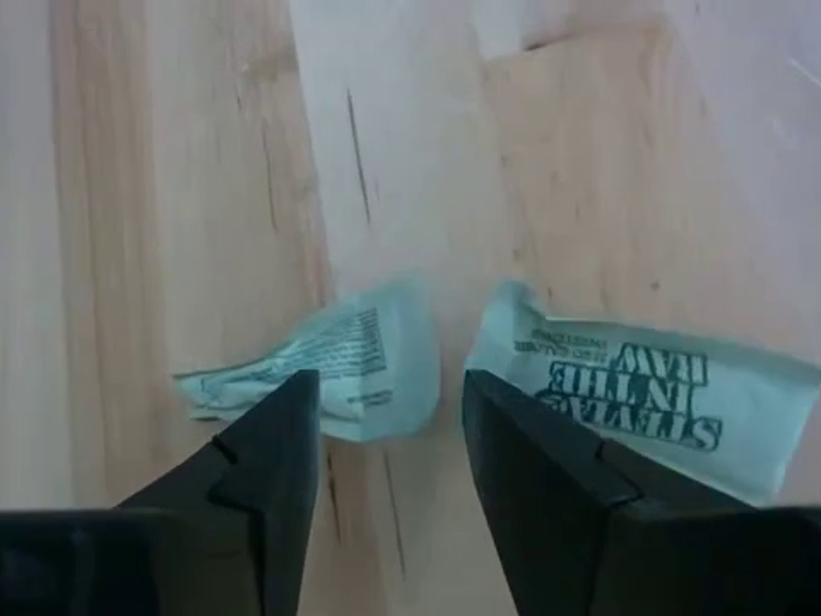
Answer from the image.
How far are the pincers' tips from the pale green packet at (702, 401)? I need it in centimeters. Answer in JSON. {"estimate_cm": 5.4}
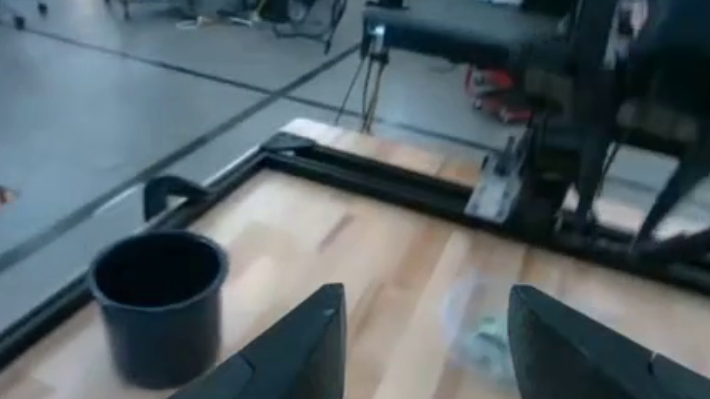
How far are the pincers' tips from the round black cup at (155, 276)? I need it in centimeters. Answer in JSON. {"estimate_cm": 40.6}
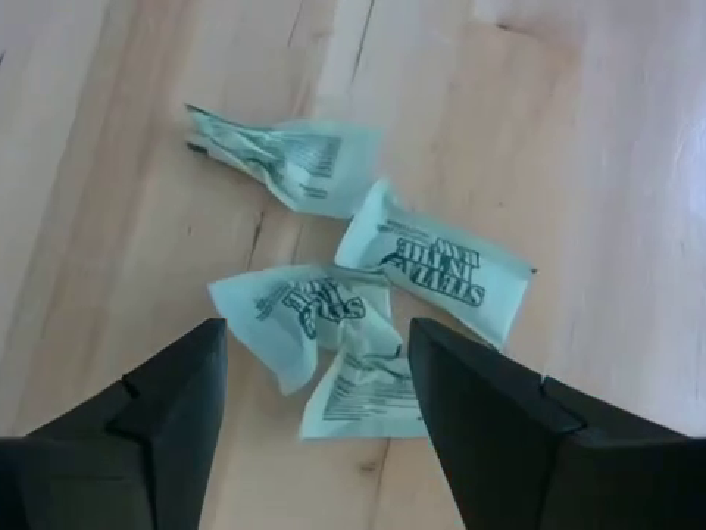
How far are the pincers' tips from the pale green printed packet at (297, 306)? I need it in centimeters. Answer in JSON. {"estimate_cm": 2.3}
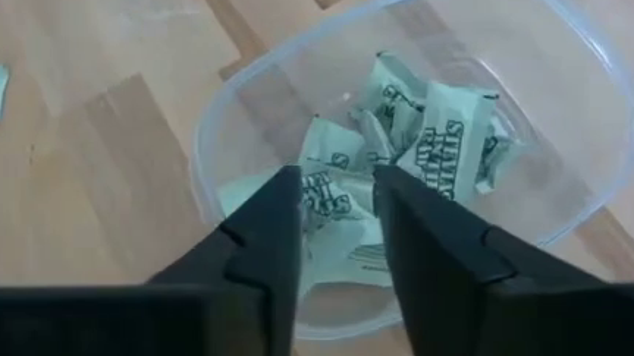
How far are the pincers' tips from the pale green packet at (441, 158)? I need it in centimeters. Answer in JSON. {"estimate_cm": 7.4}
